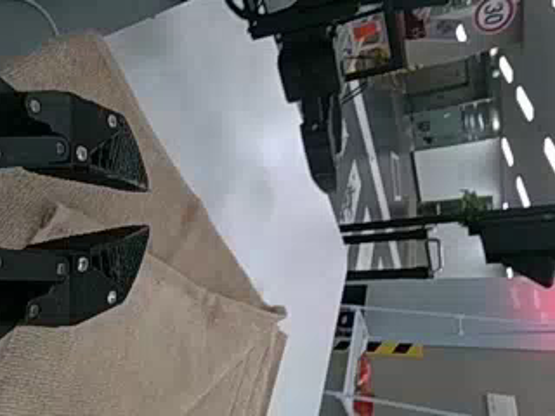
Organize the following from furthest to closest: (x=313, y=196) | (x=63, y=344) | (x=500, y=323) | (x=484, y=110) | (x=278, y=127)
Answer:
1. (x=484, y=110)
2. (x=500, y=323)
3. (x=313, y=196)
4. (x=278, y=127)
5. (x=63, y=344)

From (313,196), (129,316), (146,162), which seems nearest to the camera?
(129,316)

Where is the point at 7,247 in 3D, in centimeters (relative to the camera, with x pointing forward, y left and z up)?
(21.0, 15.2, -2.2)

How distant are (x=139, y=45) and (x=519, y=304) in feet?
8.872

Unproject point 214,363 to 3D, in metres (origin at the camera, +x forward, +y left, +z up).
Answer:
(0.354, 0.060, -0.146)

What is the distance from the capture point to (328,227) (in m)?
0.760

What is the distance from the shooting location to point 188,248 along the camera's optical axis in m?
0.348

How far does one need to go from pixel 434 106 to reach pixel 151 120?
26.109 ft

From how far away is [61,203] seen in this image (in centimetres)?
24.2

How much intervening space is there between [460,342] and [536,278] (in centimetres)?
59.0

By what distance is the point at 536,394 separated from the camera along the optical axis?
6.213 ft

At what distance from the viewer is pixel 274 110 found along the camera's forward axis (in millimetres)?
572

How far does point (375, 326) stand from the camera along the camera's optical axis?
2.500 m

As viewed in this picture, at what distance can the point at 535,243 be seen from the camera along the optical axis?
6.051 ft

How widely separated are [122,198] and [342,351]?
2421mm

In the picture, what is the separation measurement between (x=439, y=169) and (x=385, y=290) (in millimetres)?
5943

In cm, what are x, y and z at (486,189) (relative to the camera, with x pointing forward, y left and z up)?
(785.0, -437.0, 38.1)

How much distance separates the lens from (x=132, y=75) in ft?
1.025

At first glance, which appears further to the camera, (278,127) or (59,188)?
(278,127)

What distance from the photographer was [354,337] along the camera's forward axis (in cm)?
210.0

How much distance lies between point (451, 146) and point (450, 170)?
53.7cm

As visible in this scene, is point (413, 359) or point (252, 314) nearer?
point (252, 314)

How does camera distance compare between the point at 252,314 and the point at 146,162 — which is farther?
the point at 252,314
